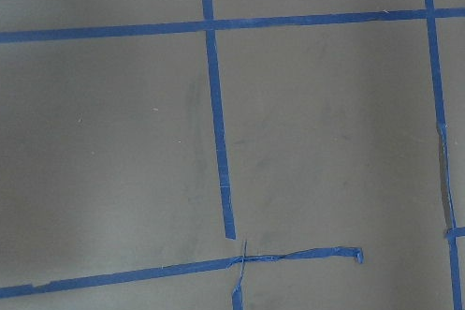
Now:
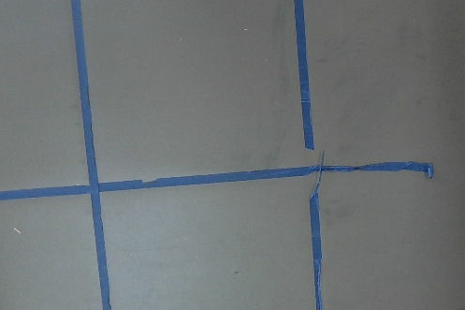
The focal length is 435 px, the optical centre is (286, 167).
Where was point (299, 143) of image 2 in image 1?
[219, 233]
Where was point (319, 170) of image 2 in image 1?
[242, 262]
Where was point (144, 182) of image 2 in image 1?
[35, 286]
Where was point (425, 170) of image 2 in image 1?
[354, 256]
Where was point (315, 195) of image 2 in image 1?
[238, 289]
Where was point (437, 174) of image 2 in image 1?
[367, 259]
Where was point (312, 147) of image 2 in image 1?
[233, 236]
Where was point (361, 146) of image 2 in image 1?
[287, 233]
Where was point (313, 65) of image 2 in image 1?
[232, 147]
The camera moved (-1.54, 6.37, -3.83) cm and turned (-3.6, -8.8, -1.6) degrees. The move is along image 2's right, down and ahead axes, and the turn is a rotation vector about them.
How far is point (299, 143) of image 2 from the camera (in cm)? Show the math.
Match in image 1: (219, 233)
Lens distortion: small
Corrected for the turn = (219, 233) rotated by (3.6, 8.8, 1.6) degrees = (285, 204)
Parallax in y = 204 - 143 = 61 px
Pixels from centre = 204 - 167 = 37 px
Depth = (focal length · move down - pixels from centre · move ahead) / parallax = (435 · 6.37 - 37 · (-3.83)) / 61 = (2770.95 - (-141.71)) / 61 = 2912.66 / 61 = 47.7 cm
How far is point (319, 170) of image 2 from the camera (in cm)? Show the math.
Match in image 1: (242, 262)
Lens distortion: small
Corrected for the turn = (242, 262) rotated by (3.6, 8.8, 1.6) degrees = (307, 233)
Parallax in y = 233 - 170 = 63 px
Pixels from centre = 233 - 167 = 66 px
Depth = (focal length · move down - pixels from centre · move ahead) / parallax = (435 · 6.37 - 66 · (-3.83)) / 63 = (2770.95 - (-252.78)) / 63 = 3023.73 / 63 = 48.0 cm
